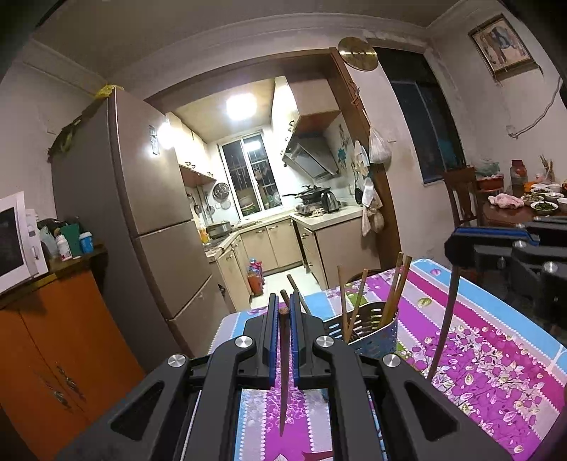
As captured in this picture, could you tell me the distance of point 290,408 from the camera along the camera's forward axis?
31.3 centimetres

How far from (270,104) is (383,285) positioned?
2.800 metres

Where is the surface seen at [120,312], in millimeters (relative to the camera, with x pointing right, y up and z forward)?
(-738, -322, 752)

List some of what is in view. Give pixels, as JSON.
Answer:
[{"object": "tabletop", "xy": [496, 354]}]

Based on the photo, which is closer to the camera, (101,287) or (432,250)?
(101,287)

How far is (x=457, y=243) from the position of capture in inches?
3.56

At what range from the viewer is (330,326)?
1.106 ft

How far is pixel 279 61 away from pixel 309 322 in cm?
178.4

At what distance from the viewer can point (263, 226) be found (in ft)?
10.361

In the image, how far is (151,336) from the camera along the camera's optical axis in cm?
77.3

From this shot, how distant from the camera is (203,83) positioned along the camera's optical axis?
1229mm

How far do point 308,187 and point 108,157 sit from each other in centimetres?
236.1

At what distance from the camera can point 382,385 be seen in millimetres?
59

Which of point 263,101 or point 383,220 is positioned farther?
point 263,101

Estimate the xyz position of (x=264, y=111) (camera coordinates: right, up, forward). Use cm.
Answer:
(-25.7, 186.6, 271.8)

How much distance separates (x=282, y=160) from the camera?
3329 mm

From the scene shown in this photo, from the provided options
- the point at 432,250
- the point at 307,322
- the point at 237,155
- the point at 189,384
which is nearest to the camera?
the point at 189,384

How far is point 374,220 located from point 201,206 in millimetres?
2664
